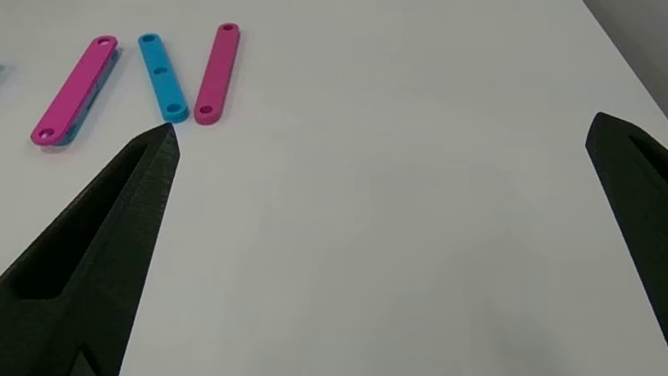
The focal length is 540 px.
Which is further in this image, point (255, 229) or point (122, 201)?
point (255, 229)

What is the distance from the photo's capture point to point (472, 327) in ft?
0.82

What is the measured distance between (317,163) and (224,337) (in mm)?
124

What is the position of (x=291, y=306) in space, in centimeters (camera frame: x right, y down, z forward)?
(-2.0, 5.6, 26.0)

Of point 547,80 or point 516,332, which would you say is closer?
point 516,332

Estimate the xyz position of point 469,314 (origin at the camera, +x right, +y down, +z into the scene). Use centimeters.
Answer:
(6.5, 5.9, 25.6)

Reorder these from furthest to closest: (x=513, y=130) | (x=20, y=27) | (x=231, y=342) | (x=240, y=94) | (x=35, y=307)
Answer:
(x=20, y=27) > (x=240, y=94) > (x=513, y=130) > (x=231, y=342) > (x=35, y=307)

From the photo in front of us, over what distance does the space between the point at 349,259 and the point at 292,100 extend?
5.73 inches

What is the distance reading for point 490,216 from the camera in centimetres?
30.0

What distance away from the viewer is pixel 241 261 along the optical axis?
0.28 meters

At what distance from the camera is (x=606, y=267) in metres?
0.27

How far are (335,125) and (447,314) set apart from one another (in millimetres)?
155

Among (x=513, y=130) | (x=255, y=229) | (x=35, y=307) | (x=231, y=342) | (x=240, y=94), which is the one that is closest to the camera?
(x=35, y=307)

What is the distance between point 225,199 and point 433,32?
0.25 meters

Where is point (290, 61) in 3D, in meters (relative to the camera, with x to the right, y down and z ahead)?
(-0.034, -0.100, 0.418)

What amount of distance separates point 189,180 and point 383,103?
5.67 inches

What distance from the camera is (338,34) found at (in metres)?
0.45

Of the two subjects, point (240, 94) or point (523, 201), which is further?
point (240, 94)

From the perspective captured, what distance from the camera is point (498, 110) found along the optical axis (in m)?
0.37

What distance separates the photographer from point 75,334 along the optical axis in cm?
8.1

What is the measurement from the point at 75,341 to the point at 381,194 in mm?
242

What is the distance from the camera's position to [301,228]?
294mm

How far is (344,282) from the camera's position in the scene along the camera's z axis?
270 mm
